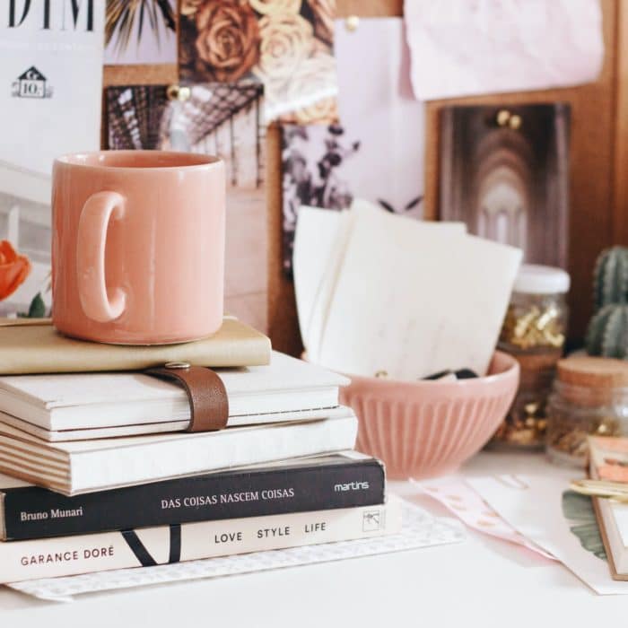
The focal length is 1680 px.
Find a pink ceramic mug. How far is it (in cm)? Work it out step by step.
Pixel: (138, 246)
Edges: (135, 343), (140, 151)
Size in pixels = √((140 - 135)² + (343 - 151)²) = 192 px
True size ≈ 10.1 cm
Depth = focal length · true size / size in pixels = 1680 · 10.1 / 192 = 88.4 cm
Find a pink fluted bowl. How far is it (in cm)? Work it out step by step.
Pixel: (430, 417)
Edges: (358, 433), (512, 399)
Size in pixels = √((512 - 358)² + (433 - 399)²) = 158 px
True size ≈ 9.5 cm
Depth = focal length · true size / size in pixels = 1680 · 9.5 / 158 = 101.0 cm
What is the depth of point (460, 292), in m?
1.074
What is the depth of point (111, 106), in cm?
102.9
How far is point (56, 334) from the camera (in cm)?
90.8
